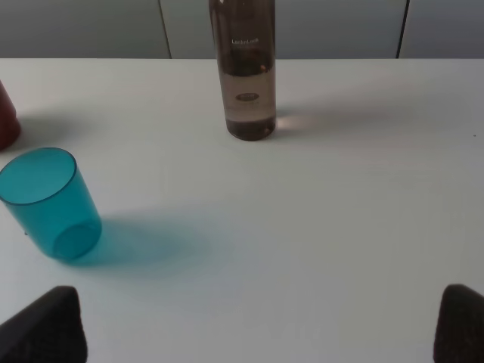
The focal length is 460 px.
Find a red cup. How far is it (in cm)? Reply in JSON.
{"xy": [6, 116], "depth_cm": 56.0}
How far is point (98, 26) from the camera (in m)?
0.803
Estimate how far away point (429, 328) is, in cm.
39.1
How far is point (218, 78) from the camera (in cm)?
64.4
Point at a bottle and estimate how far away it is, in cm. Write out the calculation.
Position in the image: (246, 84)
Endpoints: (218, 70), (274, 70)
Apparent span = 274 - 218 = 56 px
Physical span ~ 6.2 cm
Depth = focal length * physical span / apparent span = 460 * 6.2 / 56 = 50.9 cm
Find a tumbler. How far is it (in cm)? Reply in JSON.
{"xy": [49, 200], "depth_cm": 38.0}
